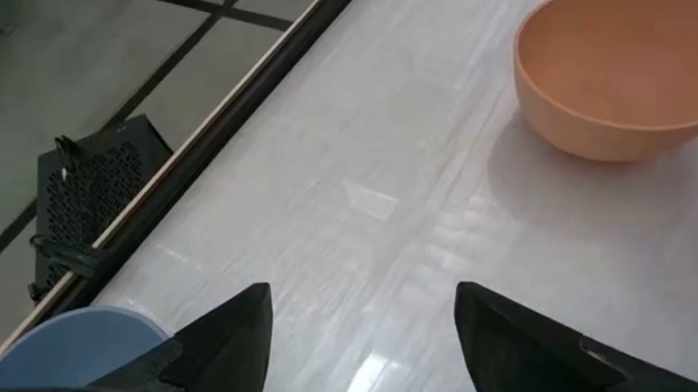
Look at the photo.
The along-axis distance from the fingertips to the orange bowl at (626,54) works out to 11.2 inches.
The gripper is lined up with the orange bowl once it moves 9.5 inches right and 2.9 inches up.
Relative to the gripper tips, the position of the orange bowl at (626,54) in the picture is higher.
